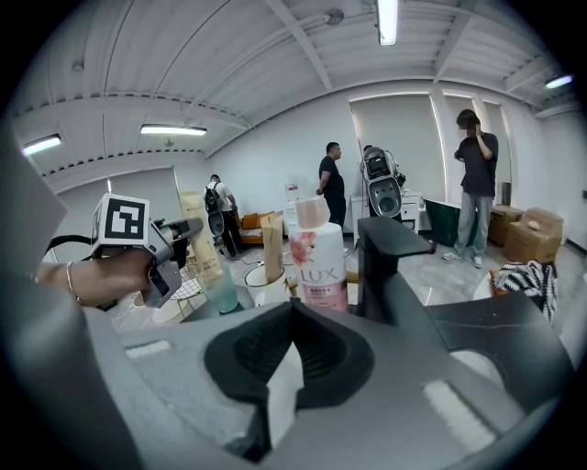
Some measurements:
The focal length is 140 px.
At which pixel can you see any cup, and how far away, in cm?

x=261, y=286, 21.6 cm

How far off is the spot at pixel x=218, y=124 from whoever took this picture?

~238.3 cm

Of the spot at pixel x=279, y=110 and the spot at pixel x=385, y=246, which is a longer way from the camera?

the spot at pixel x=279, y=110

